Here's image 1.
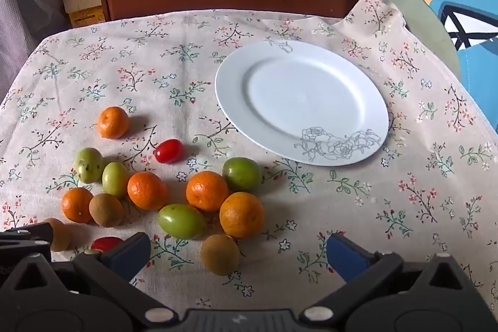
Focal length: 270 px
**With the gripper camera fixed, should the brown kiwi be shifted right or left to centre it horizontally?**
right

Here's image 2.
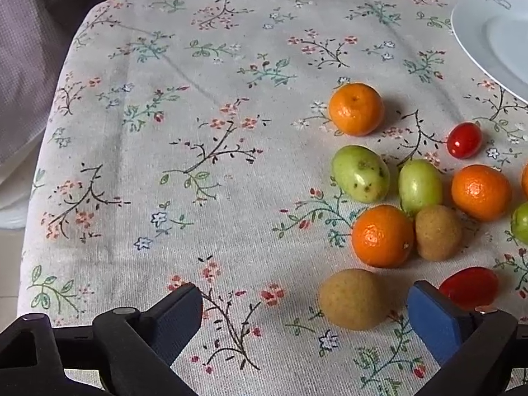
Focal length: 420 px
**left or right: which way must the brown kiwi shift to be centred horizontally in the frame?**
left

